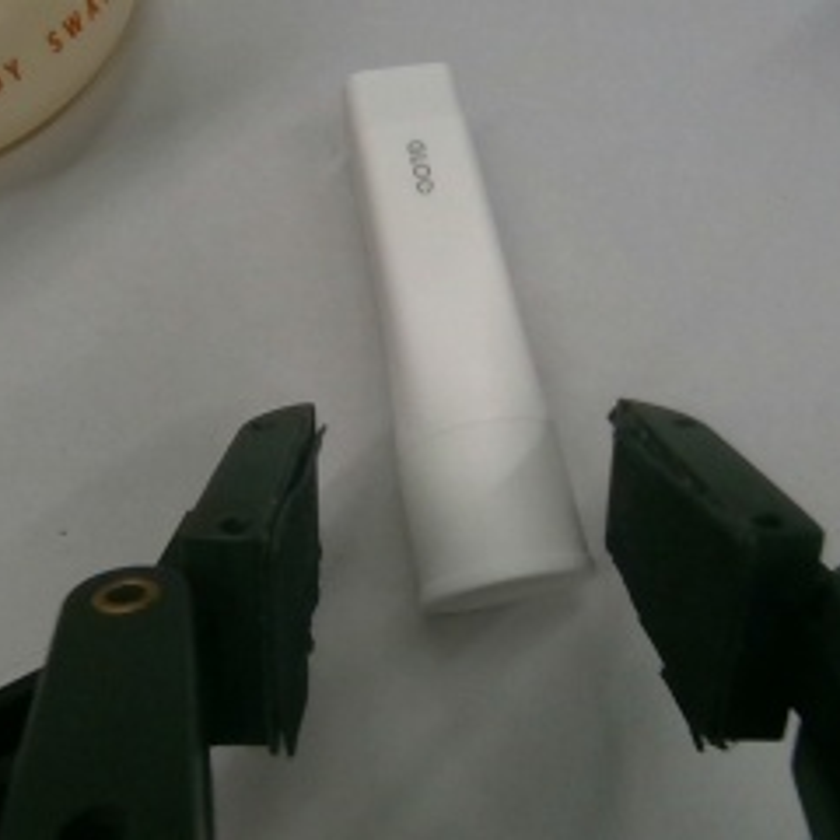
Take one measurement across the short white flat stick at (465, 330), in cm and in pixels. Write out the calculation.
Physical span ≈ 2.0 cm
Endpoints: (385, 345), (519, 321)
Span in pixels = √((519 - 385)² + (345 - 321)²) = 136 px
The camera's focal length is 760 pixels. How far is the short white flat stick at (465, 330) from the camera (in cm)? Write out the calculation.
Depth = focal length · physical span / span in pixels = 760 · 2.0 / 136 = 11.2 cm
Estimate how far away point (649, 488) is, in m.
0.085
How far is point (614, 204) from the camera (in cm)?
14.3
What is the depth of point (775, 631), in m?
0.070
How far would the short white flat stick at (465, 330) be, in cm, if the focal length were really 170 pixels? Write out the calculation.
Depth = focal length · physical span / span in pixels = 170 · 2.0 / 136 = 2.5 cm
